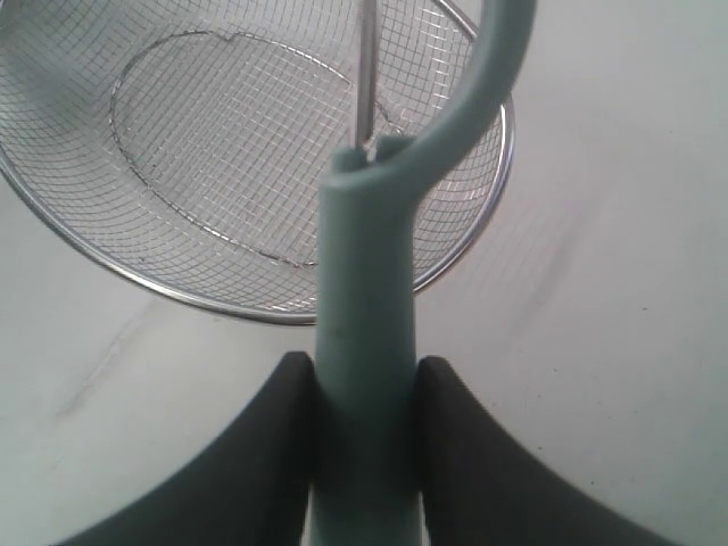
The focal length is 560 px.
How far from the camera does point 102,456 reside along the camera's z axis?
302mm

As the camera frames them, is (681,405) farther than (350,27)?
No

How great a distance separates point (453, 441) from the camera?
0.083m

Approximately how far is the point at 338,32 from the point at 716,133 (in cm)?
22.7

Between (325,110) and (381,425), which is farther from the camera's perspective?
(325,110)

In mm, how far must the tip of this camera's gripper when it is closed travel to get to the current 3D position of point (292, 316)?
125

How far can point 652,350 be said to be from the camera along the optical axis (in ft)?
0.932

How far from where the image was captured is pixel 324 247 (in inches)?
4.00

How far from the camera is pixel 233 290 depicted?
0.318 meters

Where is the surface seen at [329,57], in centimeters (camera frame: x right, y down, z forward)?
(-2.1, -12.2, 35.6)

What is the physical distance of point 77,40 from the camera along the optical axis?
364 mm

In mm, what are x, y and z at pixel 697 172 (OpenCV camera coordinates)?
(183, -42, 310)

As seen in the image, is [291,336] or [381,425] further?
[291,336]

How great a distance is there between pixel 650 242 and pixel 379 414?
0.251 metres

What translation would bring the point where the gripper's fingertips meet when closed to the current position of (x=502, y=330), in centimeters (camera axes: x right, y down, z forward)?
(7.4, 1.1, 17.6)

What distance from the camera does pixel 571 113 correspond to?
33.1cm

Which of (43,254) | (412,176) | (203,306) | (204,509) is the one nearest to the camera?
(204,509)

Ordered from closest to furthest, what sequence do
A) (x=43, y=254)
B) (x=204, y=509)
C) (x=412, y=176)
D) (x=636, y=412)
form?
(x=204, y=509) → (x=412, y=176) → (x=636, y=412) → (x=43, y=254)

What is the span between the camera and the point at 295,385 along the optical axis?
3.93 inches

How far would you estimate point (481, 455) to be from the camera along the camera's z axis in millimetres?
79

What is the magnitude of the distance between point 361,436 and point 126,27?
0.366 meters

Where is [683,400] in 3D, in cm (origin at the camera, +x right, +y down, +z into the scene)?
(15.6, 7.3, 27.5)

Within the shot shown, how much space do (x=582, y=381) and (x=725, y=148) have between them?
15.4 centimetres

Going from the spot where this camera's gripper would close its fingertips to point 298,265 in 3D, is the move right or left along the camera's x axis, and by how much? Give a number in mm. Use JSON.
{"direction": "left", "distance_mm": 36}

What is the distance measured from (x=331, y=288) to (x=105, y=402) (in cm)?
26.2

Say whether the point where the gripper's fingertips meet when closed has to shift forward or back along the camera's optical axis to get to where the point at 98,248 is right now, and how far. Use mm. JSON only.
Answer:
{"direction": "forward", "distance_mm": 143}

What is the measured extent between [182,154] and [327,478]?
28.7 centimetres
